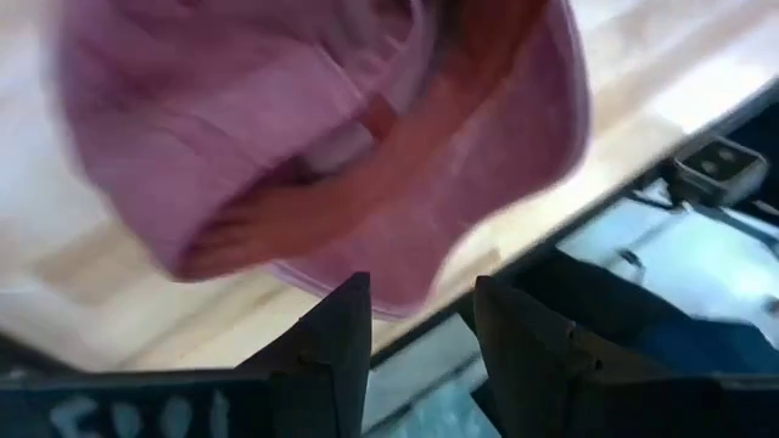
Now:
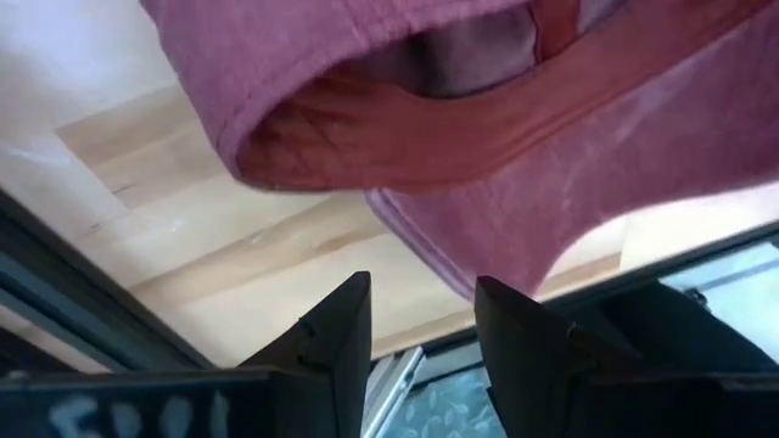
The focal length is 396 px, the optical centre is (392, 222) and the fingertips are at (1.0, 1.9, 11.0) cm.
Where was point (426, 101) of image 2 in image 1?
[303, 187]
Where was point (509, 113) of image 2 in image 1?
[361, 179]
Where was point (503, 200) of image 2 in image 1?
[378, 238]
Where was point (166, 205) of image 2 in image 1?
[120, 302]
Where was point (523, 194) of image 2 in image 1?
[394, 229]
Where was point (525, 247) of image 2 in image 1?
[408, 265]
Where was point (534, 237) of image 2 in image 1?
[416, 256]
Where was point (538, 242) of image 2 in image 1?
[420, 259]
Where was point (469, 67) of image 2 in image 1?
[328, 158]
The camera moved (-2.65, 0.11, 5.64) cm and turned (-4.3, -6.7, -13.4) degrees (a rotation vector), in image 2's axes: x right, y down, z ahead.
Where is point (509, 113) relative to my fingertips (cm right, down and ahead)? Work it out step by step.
Match in image 1: (361, 179)
Lens distortion: small
With the camera's turn undone = (361, 179) rotated by (4.3, 6.7, 13.4) degrees = (421, 148)
Disparity in x = 421 - 509 = -88 px
Pixels from centre = 421 - 392 = 29 px
Depth = (focal length * move right - pixels from centre * move ahead) / disparity = (396 * (-2.65) - 29 * 5.64) / (-88) = (-1049.4 - 163.56) / (-88) = -1212.96 / (-88) = 13.8 cm
Right of the camera = (x - centre x) * depth / focal length = (509 - 392) * 13.8 / 396 = 4.1 cm
Down from the camera = (y - centre y) * depth / focal length = (113 - 222) * 13.8 / 396 = -3.8 cm
From the fingertips = (right, down, depth) - fingertips = (4.1, -3.8, 13.8) - (1.0, 1.9, 11.0) = (3.1, -5.7, 2.8) cm
Between the fingers? no
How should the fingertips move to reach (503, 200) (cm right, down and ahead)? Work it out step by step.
Match in image 1: (378, 238)
Lens distortion: small
With the camera's turn undone = (378, 238) rotated by (4.3, 6.7, 13.4) degrees = (424, 210)
Disparity in x = 424 - 503 = -79 px
Pixels from centre = 424 - 392 = 32 px
Depth = (focal length * move right - pixels from centre * move ahead) / disparity = (396 * (-2.65) - 32 * 5.64) / (-79) = (-1049.4 - 180.48) / (-79) = -1229.88 / (-79) = 15.6 cm
Right of the camera = (x - centre x) * depth / focal length = (503 - 392) * 15.6 / 396 = 4.4 cm
Down from the camera = (y - centre y) * depth / focal length = (200 - 222) * 15.6 / 396 = -0.9 cm
From the fingertips = (right, down, depth) - fingertips = (4.4, -0.9, 15.6) - (1.0, 1.9, 11.0) = (3.4, -2.8, 4.6) cm
Between the fingers? no
